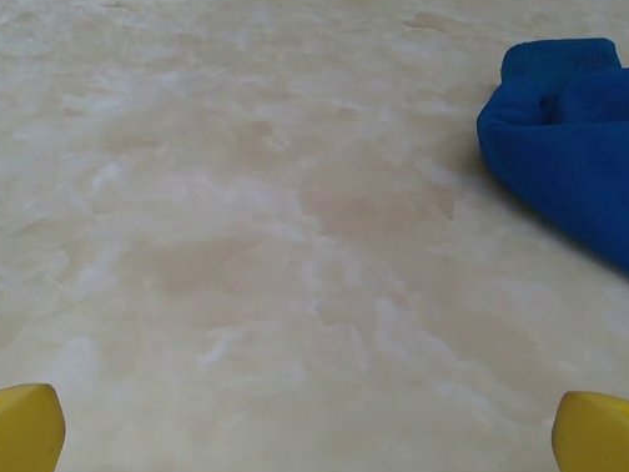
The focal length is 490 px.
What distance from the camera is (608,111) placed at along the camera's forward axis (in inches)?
8.93

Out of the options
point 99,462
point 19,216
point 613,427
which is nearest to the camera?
point 613,427

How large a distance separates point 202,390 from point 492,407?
0.097 m

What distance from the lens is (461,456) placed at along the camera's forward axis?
0.504 feet

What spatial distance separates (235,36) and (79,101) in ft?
0.360

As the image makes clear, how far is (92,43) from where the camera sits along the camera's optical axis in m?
0.300

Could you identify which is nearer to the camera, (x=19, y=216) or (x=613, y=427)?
(x=613, y=427)

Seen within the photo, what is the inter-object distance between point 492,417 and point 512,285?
5.8 cm

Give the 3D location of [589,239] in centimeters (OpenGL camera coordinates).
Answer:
(11.4, -0.1, -20.5)

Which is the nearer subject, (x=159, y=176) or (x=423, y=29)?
(x=159, y=176)

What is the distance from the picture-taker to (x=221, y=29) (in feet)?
1.053

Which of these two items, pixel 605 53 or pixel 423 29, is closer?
pixel 605 53

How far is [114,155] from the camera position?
0.234 metres

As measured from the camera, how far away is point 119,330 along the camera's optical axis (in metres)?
0.173

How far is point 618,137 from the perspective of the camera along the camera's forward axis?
204mm

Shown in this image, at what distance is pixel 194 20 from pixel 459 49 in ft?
0.584

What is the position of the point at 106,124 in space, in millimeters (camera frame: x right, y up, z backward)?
(-107, 57, -248)

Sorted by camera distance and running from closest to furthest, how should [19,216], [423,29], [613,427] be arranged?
[613,427], [19,216], [423,29]

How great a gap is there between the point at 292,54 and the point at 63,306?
205 millimetres

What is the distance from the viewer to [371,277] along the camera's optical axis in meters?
0.197

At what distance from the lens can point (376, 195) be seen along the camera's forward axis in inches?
8.95

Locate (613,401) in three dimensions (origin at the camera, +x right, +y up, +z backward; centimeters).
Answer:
(5.2, -2.8, -8.5)

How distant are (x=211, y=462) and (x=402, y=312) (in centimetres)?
8.5
